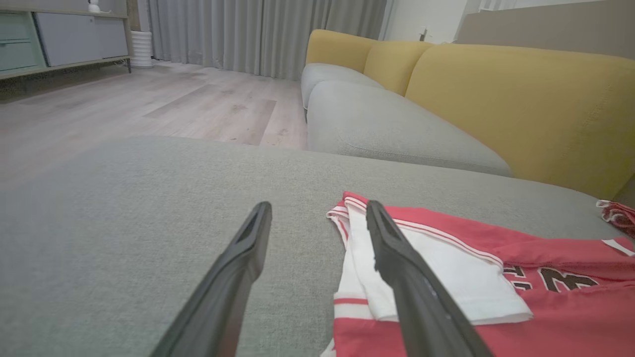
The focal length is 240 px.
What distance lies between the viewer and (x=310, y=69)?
2.164 meters

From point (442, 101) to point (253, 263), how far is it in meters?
1.320

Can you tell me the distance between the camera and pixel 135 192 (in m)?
0.261

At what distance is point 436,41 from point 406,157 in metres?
1.728

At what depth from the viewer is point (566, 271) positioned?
242 millimetres

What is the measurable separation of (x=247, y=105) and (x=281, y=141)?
2.475ft

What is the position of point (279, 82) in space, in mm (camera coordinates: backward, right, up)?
(-3055, -479, 1352)

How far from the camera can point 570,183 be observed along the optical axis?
0.636 m

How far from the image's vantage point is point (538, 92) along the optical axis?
689 mm

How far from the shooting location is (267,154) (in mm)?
401

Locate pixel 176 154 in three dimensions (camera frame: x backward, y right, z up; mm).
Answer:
(-352, -207, 50)

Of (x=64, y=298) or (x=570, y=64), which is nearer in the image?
(x=64, y=298)

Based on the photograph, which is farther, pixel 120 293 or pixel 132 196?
pixel 132 196

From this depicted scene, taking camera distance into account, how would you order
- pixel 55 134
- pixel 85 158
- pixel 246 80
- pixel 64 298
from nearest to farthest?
pixel 64 298, pixel 85 158, pixel 55 134, pixel 246 80

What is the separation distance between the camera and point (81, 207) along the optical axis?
0.763ft

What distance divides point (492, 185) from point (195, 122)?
1537 mm

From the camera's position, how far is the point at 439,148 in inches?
26.35
